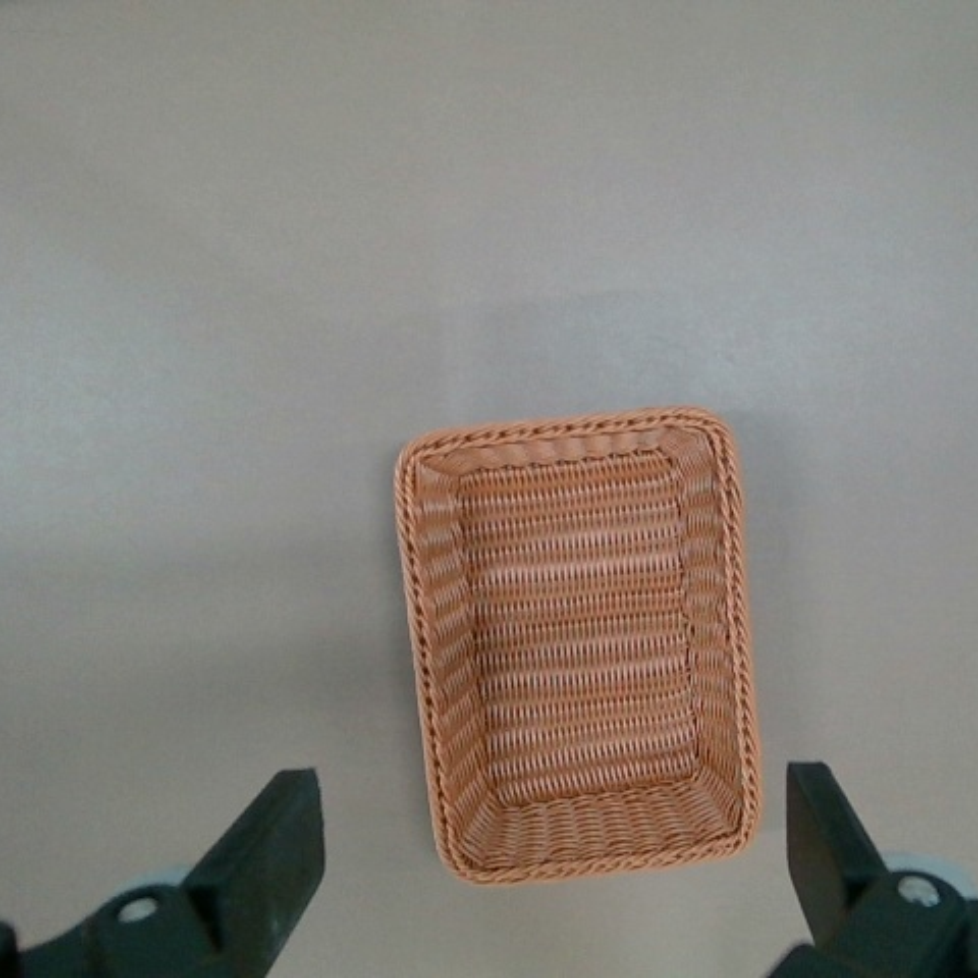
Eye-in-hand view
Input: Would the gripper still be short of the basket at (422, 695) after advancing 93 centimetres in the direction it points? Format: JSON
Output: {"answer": false}
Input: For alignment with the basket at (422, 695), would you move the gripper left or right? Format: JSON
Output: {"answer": "left"}
